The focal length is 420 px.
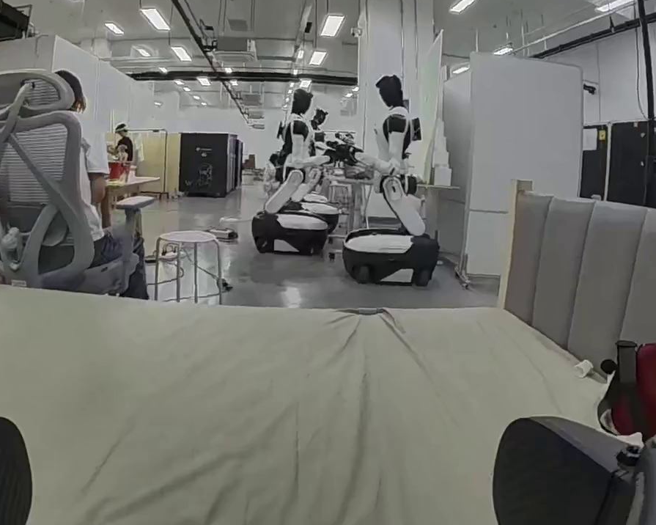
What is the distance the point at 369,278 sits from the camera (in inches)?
120.17

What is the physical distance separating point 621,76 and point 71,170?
7480 mm

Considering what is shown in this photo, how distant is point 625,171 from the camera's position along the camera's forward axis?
3408mm

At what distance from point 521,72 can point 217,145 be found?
5.434 meters

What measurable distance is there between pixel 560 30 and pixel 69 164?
8.462 meters

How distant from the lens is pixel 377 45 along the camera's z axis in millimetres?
5390

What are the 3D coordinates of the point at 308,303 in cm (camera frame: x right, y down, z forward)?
(-12.0, 25.5, 260.4)

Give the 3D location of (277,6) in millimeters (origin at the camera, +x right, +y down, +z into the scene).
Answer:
(-818, -4714, 6684)

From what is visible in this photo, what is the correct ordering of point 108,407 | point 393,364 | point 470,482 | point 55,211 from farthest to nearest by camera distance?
1. point 55,211
2. point 393,364
3. point 108,407
4. point 470,482

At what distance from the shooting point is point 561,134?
9.448ft

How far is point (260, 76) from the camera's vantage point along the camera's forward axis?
22.935 ft

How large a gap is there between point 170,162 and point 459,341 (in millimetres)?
6812

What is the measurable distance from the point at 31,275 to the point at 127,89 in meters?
6.867

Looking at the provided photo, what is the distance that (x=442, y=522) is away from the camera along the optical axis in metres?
0.435

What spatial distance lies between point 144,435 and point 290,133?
132.25 inches

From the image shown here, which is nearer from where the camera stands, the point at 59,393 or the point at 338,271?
the point at 59,393

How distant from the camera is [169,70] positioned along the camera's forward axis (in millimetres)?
6802

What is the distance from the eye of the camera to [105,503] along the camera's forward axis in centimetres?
39.5

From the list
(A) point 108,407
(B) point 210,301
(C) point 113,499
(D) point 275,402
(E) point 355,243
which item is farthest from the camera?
(E) point 355,243

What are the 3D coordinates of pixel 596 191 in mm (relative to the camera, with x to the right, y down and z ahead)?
(2921, -666, 3916)

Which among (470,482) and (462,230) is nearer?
(470,482)

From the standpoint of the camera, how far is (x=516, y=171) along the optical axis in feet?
9.752
